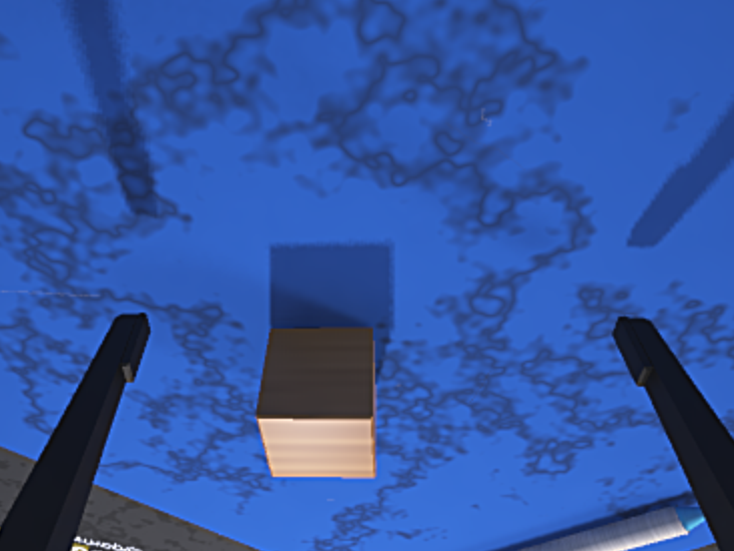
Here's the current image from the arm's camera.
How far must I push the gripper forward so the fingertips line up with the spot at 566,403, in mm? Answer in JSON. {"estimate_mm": 15}
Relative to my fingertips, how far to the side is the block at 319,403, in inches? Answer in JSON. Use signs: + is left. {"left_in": 0.5}
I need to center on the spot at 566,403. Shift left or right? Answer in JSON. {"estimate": "right"}
